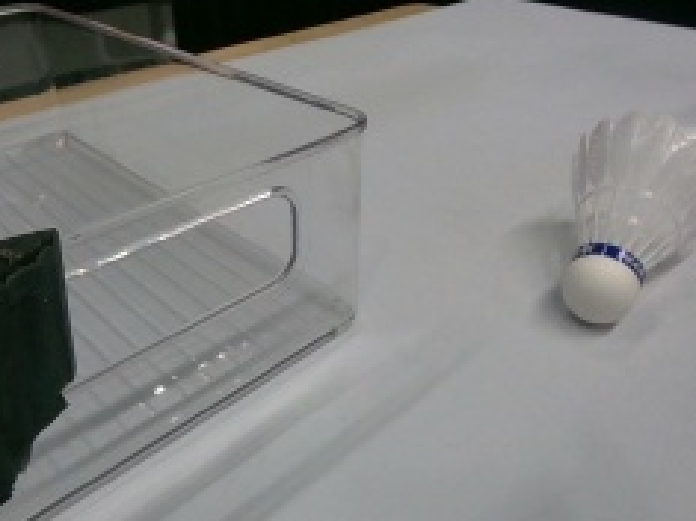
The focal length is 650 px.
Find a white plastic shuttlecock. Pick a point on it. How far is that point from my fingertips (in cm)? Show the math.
Where the fingertips would meet: at (380, 277), depth ≈ 11.4 cm
White plastic shuttlecock: at (650, 179), depth ≈ 23.9 cm
Ahead = object depth - fingertip depth = 23.9 - 11.4 = 12.5 cm
Right of the fingertips ≈ 11.1 cm
Down from the fingertips ≈ -2.8 cm
Straight-line distance = √(ahead² + right² + down²) = √(12.5² + 11.1² + (-2.8)²) = 16.9 cm
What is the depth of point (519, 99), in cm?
44.3
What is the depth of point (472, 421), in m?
0.195
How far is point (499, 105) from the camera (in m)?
0.431
